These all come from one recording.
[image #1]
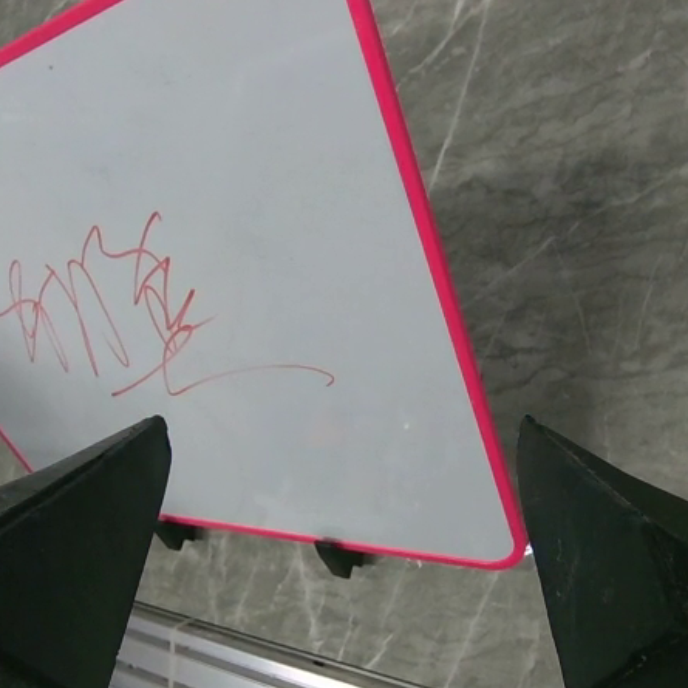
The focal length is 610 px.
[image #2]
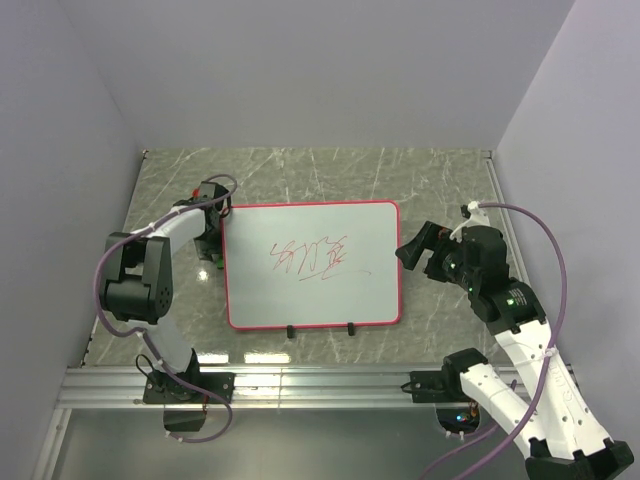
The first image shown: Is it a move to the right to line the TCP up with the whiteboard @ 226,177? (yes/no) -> No.
